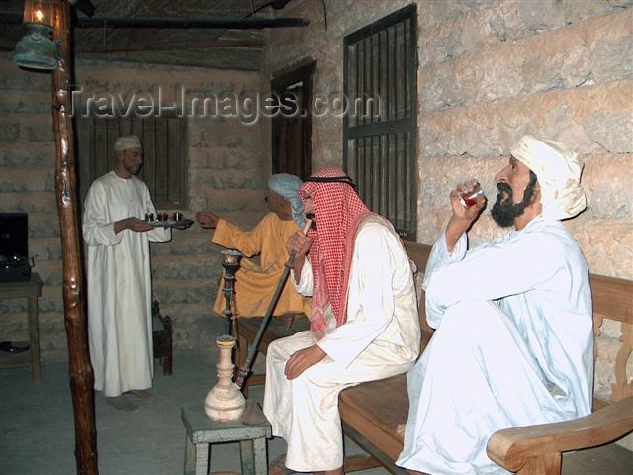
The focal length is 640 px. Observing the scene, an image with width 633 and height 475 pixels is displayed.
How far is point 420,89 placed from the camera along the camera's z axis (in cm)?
392

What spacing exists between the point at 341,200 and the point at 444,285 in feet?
3.30

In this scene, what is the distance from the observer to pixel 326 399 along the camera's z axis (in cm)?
302

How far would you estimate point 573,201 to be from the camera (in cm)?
243

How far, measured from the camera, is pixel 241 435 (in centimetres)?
279

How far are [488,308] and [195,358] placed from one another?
4.40m

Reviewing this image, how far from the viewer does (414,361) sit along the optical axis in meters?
3.28

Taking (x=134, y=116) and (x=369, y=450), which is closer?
(x=369, y=450)

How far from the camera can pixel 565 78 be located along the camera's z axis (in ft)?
9.31

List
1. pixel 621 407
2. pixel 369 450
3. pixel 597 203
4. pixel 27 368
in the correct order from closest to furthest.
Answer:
1. pixel 621 407
2. pixel 597 203
3. pixel 369 450
4. pixel 27 368

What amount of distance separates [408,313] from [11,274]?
12.3 feet

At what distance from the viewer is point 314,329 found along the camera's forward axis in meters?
3.51

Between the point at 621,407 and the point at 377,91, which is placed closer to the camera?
the point at 621,407

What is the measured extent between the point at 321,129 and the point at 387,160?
108 cm

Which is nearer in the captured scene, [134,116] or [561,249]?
[561,249]

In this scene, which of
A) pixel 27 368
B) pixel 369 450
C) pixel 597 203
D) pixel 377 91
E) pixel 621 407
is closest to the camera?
pixel 621 407

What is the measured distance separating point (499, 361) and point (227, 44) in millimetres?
4747

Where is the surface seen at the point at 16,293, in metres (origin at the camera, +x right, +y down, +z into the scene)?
(-2.51, 0.47, 5.30)

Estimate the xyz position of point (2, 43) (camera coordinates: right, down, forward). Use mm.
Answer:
(-2802, -1734, 5668)

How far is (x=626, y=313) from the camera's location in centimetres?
253

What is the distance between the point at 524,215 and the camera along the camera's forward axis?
2.55 m

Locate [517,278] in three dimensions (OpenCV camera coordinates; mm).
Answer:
(743, 151, 2344)

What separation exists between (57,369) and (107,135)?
2.33 m
